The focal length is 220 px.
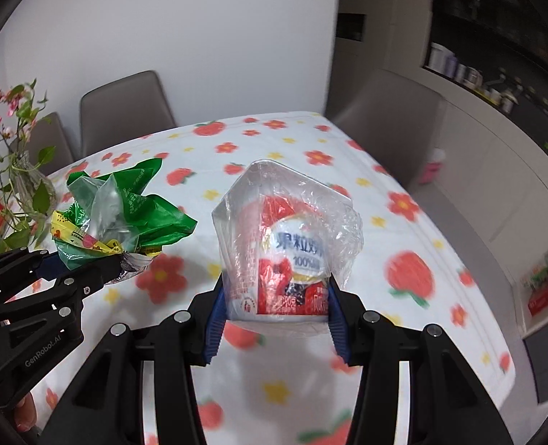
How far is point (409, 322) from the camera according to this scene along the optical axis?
200 millimetres

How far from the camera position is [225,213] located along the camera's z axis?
4.27 inches

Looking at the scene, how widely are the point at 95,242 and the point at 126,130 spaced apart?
87.5 centimetres

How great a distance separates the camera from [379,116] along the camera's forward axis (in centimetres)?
79.1

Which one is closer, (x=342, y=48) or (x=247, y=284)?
(x=247, y=284)

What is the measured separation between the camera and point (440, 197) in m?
1.442

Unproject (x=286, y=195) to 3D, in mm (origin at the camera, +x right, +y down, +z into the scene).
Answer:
(6, -12, 100)

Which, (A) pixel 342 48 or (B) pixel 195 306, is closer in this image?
(B) pixel 195 306

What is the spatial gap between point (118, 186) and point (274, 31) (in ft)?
3.333

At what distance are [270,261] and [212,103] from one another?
1027 mm

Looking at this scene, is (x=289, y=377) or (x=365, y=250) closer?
(x=289, y=377)

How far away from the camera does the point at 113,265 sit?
0.119 meters

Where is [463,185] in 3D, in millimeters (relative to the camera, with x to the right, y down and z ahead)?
(1493, -289, 1262)

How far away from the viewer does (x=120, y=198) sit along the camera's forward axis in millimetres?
137

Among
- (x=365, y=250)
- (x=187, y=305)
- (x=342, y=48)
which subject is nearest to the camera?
(x=187, y=305)

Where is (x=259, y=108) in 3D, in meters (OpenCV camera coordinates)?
(-0.071, -0.567, 1.008)

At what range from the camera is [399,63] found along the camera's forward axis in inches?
56.70

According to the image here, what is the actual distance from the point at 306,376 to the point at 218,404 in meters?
0.087

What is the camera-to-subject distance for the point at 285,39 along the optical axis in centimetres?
76.4

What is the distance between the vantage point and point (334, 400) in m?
0.151

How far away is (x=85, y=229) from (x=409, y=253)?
0.348 m

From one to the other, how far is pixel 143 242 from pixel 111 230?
2.5 centimetres

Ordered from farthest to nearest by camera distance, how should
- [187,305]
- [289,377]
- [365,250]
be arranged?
[365,250], [187,305], [289,377]
